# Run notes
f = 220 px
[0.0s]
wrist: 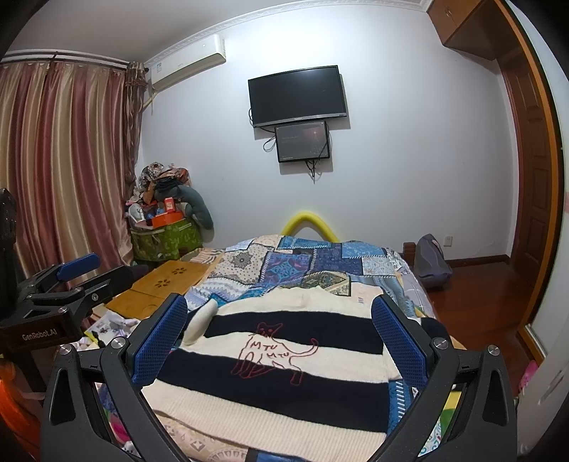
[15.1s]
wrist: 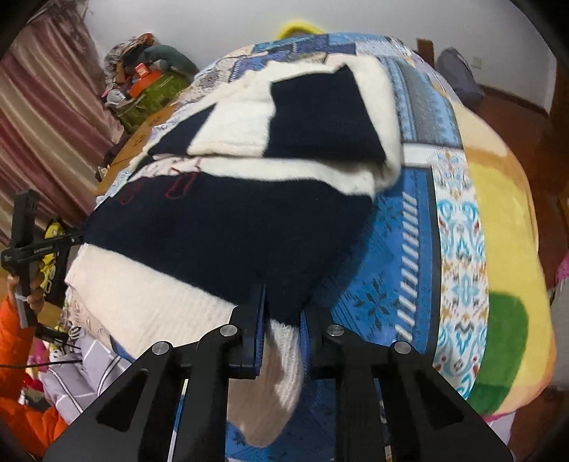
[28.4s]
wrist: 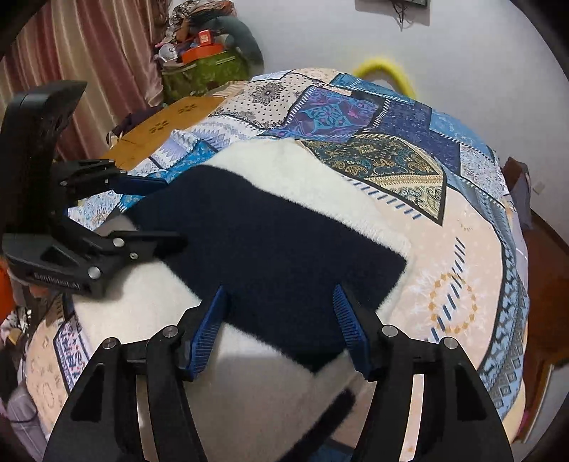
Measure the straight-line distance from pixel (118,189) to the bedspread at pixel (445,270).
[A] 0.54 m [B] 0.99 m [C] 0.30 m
[C]
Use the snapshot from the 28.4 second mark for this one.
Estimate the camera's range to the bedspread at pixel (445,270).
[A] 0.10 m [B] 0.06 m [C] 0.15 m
[C]
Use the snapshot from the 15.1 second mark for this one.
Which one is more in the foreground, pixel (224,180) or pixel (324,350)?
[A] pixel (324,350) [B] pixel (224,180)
[A]
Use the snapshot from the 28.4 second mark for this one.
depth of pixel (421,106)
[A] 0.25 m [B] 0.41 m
[B]
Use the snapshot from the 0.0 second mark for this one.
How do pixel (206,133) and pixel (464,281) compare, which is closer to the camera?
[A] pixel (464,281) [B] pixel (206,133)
[A]
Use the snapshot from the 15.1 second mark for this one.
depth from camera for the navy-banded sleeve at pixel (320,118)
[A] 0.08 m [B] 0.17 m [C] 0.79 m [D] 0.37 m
[B]
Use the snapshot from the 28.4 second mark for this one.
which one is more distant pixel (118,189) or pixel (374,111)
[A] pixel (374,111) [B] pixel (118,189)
[A]
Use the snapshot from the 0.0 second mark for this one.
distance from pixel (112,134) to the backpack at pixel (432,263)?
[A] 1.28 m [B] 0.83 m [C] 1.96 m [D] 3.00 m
[D]
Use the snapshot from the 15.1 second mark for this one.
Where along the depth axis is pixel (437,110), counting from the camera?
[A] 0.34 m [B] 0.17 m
[B]
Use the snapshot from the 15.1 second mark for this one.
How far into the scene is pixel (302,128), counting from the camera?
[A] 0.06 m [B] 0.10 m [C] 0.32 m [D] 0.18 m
[D]
